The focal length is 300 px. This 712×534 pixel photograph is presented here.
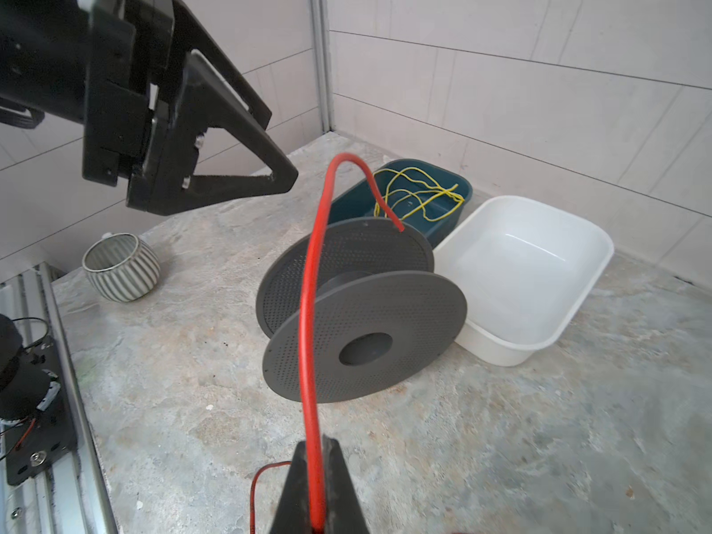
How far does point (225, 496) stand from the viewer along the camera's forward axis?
28.7 centimetres

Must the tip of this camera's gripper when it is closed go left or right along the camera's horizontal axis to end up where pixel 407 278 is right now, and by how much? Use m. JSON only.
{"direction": "right", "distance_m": 0.050}

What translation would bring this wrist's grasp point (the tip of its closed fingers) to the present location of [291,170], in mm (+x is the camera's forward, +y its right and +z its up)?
(86, -26, 109)

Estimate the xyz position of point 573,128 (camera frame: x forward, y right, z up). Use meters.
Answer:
(0.502, 0.314, 0.188)

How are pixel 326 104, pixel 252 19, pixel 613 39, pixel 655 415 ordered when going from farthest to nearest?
pixel 326 104
pixel 252 19
pixel 613 39
pixel 655 415

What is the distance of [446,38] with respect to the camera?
1.846ft

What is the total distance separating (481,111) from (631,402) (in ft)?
1.500

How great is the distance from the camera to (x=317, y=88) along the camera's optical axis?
2.628 ft

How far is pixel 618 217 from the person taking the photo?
514 mm

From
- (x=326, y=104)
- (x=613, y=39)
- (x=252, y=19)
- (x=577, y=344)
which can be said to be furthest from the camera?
(x=326, y=104)

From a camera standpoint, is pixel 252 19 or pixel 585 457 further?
pixel 252 19

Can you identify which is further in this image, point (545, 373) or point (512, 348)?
point (545, 373)

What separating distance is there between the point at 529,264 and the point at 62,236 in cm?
83.8

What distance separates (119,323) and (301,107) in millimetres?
636

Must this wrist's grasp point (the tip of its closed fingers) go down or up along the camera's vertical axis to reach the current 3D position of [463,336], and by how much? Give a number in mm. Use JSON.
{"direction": "down", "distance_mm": 24}

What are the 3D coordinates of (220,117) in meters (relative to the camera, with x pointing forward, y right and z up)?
(0.129, -0.060, 0.061)

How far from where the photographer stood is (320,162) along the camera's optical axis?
0.720 meters

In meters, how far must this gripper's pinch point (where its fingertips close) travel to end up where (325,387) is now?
0.229

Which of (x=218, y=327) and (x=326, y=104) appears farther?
(x=326, y=104)

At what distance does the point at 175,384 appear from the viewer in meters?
0.366

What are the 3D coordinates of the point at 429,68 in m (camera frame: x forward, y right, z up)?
(0.607, 0.130, 0.344)

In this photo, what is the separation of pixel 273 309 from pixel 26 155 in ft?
1.767

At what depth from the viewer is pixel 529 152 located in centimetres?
55.7

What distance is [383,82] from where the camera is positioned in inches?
27.14

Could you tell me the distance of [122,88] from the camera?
0.361ft

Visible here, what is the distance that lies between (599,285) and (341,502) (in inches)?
20.69

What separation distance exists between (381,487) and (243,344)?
0.784ft
